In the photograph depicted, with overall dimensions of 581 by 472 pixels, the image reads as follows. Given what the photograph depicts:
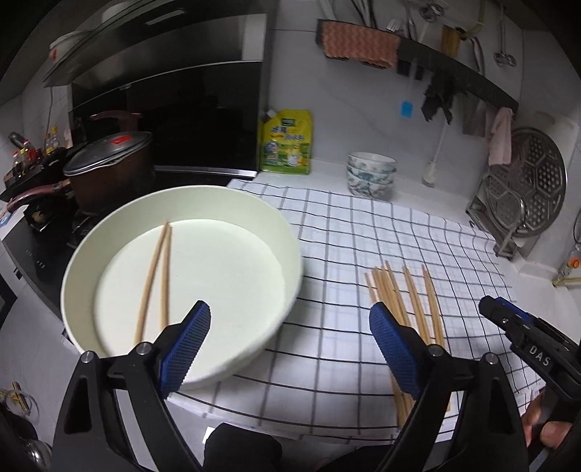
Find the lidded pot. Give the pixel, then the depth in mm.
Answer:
(108, 159), 235 mm

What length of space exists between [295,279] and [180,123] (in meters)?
0.540

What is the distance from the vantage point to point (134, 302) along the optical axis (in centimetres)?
21.2

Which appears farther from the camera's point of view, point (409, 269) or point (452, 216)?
point (452, 216)

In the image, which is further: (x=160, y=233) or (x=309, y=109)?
(x=309, y=109)

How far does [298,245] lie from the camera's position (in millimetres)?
231

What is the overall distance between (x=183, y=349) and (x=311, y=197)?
0.416 metres

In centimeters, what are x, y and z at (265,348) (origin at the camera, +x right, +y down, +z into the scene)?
(-2.6, 11.3, 22.0)

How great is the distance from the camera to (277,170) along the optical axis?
569mm

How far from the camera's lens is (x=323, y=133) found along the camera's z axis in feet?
1.740

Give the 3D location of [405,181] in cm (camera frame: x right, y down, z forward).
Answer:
(32.9, -17.7, 55.8)

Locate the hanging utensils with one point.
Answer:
(410, 18)

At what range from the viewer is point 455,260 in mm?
364

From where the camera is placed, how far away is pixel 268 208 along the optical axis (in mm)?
289

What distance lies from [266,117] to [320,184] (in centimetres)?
22.9

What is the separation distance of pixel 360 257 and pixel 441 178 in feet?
1.436

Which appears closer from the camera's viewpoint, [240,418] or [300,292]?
[240,418]

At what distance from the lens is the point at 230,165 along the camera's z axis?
547 mm

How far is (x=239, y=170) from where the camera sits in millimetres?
551
